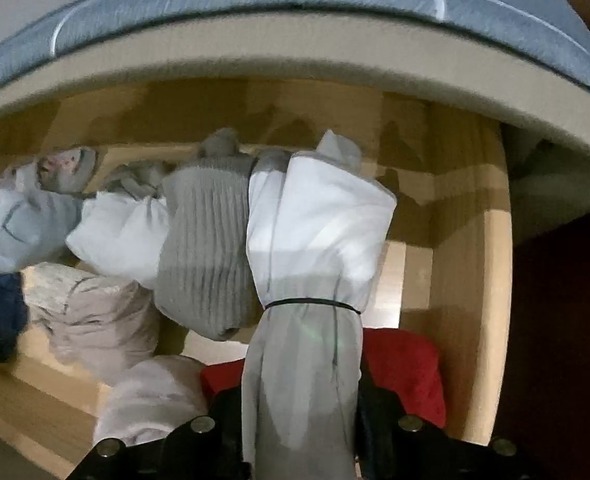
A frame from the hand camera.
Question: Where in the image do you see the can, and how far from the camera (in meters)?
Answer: I can't spot any can.

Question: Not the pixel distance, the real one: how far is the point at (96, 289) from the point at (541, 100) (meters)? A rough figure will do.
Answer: 0.23 metres

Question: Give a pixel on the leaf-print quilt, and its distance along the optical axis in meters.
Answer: I can't find the leaf-print quilt in this picture.

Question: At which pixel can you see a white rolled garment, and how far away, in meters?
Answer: (318, 240), 0.12 metres

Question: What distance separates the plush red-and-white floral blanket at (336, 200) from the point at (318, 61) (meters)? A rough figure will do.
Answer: I can't answer that: there isn't a plush red-and-white floral blanket in the photo.

